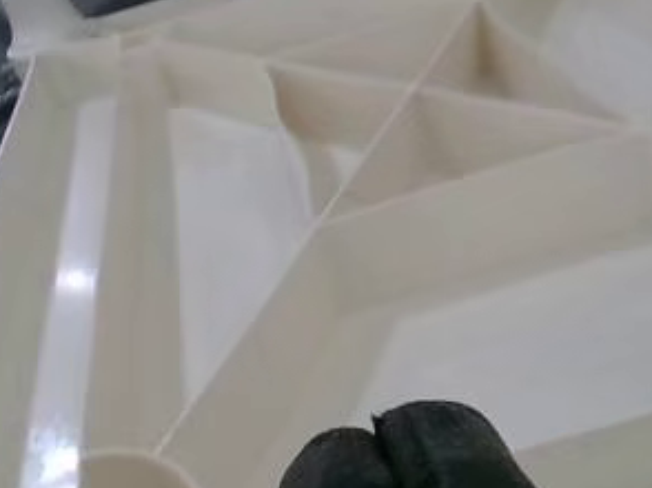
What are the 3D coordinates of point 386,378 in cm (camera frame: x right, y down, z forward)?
(1.5, 3.3, 21.7)

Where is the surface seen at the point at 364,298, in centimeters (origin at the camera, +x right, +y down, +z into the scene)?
(1.0, 1.5, 24.1)

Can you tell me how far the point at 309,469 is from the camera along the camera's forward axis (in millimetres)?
83

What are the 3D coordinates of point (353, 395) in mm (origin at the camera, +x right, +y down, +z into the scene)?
(7, 36, 213)

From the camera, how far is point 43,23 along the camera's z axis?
52.3 cm

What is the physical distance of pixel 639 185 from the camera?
0.776 ft

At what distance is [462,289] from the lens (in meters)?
0.24

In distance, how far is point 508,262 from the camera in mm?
243

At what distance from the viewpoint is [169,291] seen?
10.82 inches

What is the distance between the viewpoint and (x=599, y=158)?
234 millimetres

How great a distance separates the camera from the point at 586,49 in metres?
0.35

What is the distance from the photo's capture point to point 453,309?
235mm
